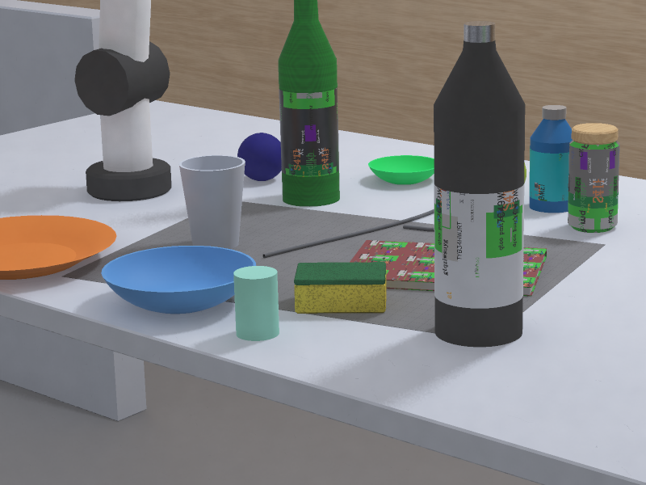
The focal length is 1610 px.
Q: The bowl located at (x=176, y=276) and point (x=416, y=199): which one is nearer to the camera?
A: bowl located at (x=176, y=276)
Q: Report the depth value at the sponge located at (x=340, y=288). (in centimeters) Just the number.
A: 168
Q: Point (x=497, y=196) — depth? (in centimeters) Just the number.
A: 154
